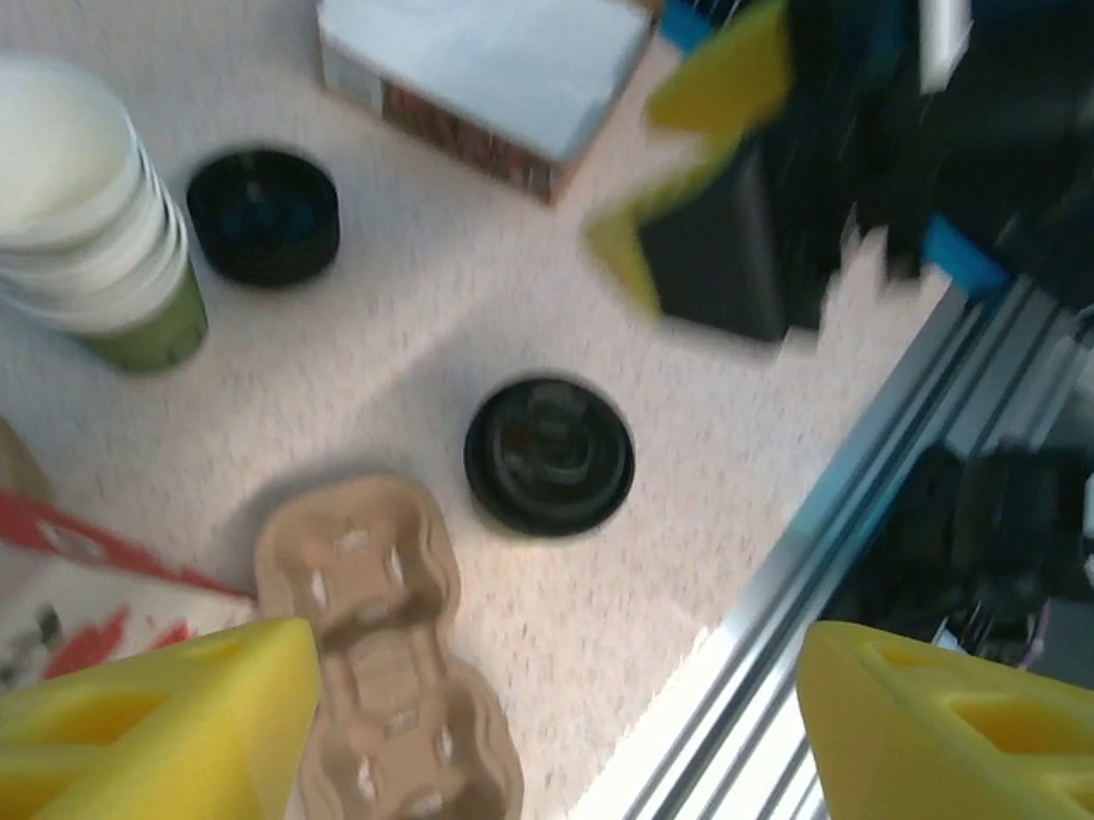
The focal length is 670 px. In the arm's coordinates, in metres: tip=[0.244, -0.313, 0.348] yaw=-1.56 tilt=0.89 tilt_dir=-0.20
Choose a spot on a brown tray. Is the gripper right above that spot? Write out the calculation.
Brown tray: at (407, 742)
Where the gripper would land: (428, 672)
Gap right in the picture ≈ -0.007 m
Gap up in the picture ≈ -0.037 m
Picture right, in the arm's axes = (cos(yaw), sin(yaw)) = (cos(-1.56), sin(-1.56)) = (0.011, -1.000)
Picture up, in the arm's axes = (-sin(yaw), cos(yaw)) = (1.000, 0.011)
Move = gap right × picture right + gap up × picture up = -0.007 × (0.011, -1.000) + (-0.037) × (1.000, 0.011) = (-0.037, 0.007) m
Target = tip + move = (0.244, -0.313) + (-0.037, 0.007) = (0.207, -0.306) m
Distance to move = √((-0.037)² + 0.007²) = 0.038 m
Lined up (within 0.02 m)? 0.038 ≥ 0.02, so no
